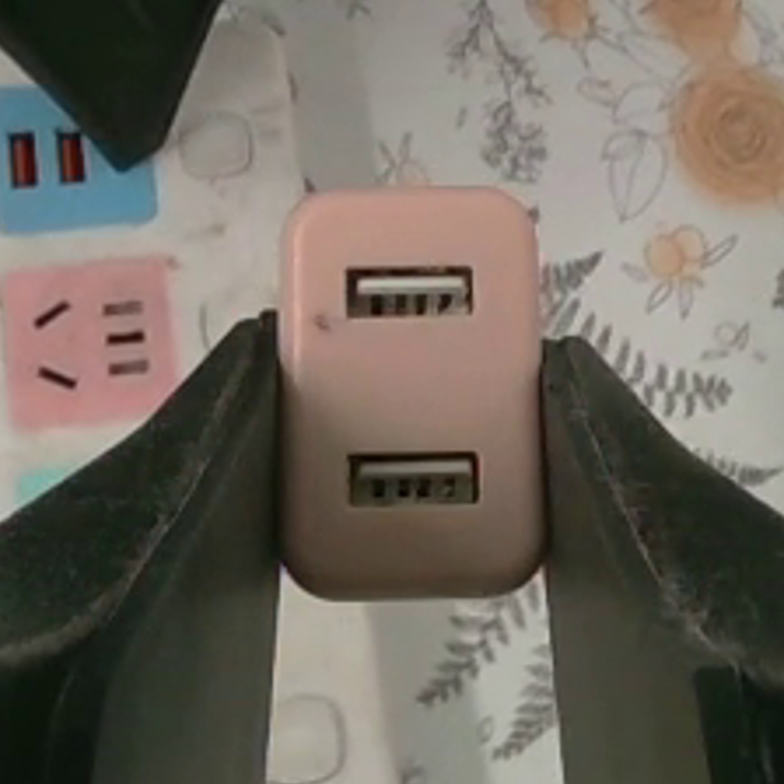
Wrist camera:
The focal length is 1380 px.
Of the socket and the small pink cube plug, the one with the larger depth is the socket.
